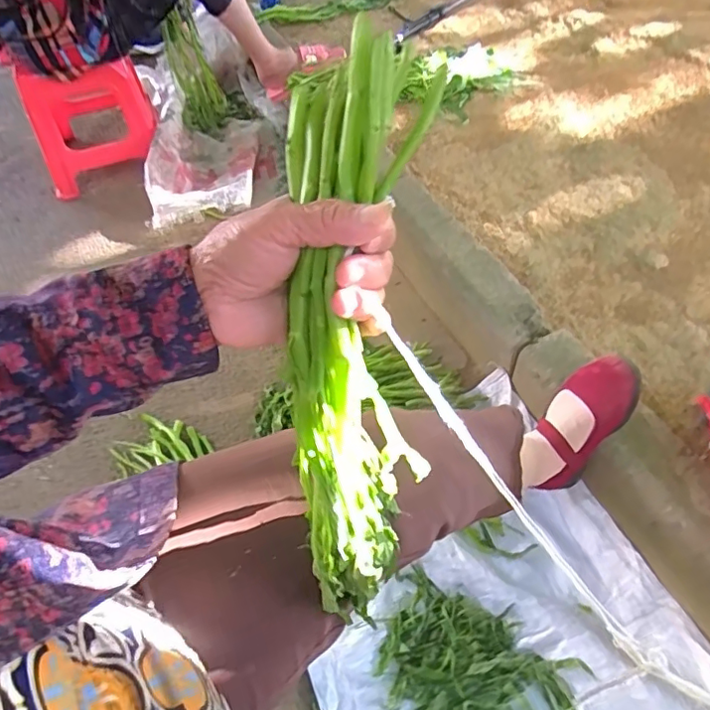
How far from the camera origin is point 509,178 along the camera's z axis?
119.3 cm

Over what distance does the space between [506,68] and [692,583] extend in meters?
1.343

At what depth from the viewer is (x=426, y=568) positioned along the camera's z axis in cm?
80.1

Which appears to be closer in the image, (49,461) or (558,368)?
(558,368)

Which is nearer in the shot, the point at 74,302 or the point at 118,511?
the point at 74,302

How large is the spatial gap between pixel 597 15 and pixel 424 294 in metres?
1.156

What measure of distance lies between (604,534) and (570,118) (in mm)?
980

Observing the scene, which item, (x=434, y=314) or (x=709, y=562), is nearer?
(x=709, y=562)

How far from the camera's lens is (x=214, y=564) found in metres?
0.417

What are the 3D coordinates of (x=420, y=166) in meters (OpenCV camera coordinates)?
(0.147, -0.424, 1.268)

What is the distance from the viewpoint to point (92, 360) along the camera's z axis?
0.300 metres

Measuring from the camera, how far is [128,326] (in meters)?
0.302

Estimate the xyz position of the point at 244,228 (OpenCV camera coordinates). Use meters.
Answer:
(-0.056, -0.063, 0.283)

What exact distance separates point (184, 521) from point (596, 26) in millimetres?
1793

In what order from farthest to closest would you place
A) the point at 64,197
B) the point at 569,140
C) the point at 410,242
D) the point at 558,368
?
the point at 64,197, the point at 569,140, the point at 410,242, the point at 558,368

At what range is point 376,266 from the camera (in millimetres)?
290

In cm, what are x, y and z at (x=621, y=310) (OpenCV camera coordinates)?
(45.5, -7.6, 96.0)

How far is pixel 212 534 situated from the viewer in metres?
0.424

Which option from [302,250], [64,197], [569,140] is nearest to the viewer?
[302,250]

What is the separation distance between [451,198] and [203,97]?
83.2 cm

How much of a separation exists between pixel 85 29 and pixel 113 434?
87.9 cm

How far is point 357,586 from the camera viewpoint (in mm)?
379

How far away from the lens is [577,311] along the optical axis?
963 millimetres
